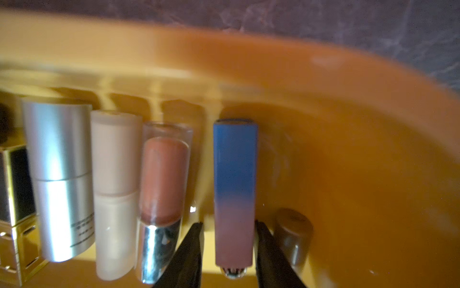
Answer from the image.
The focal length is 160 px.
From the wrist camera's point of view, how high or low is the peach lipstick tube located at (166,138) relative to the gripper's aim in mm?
57 up
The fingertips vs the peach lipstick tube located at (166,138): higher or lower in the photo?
lower
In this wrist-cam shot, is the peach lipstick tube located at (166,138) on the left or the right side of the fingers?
left
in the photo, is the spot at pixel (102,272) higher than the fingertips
no
